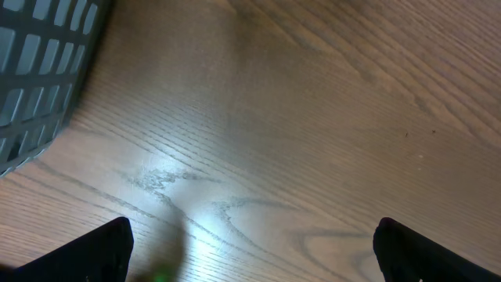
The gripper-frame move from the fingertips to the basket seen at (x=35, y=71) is 14 cm to the left, 4 cm up and 10 cm forward.
